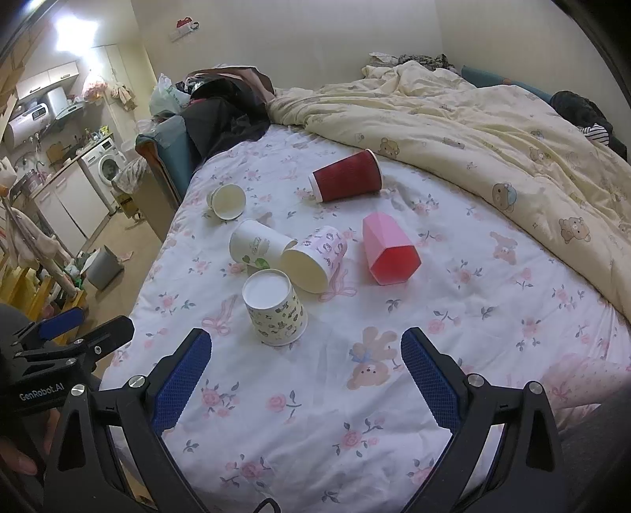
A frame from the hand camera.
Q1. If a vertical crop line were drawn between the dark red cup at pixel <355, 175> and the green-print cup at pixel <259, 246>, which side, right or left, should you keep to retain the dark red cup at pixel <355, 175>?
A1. right

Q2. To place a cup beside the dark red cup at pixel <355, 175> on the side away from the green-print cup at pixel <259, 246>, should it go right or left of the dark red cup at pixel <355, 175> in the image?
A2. right

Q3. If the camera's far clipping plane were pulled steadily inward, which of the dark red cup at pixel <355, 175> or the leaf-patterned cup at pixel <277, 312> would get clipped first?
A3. the dark red cup

